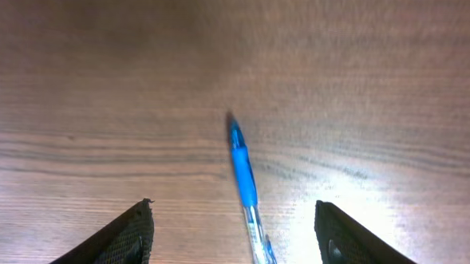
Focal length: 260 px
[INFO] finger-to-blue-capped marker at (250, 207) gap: 88 millimetres.
